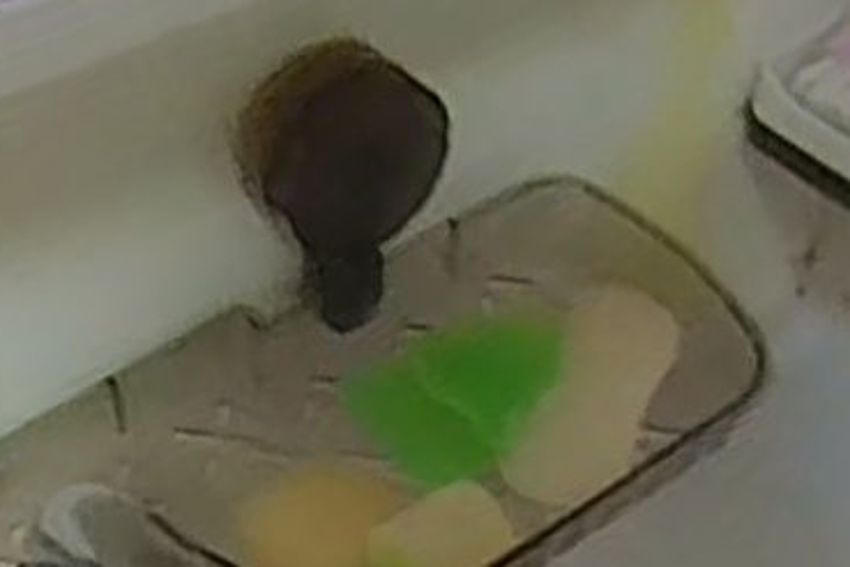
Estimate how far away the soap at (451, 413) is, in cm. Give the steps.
Edge pixels: (374, 443), (560, 330)
Physical span ≈ 6.6 cm
Span in pixels = √((560 - 374)² + (443 - 330)²) = 218 px
Focal length ≈ 1570 px
Distance from the camera = focal length · physical span / span in pixels = 1570 · 6.6 / 218 = 47.5 cm
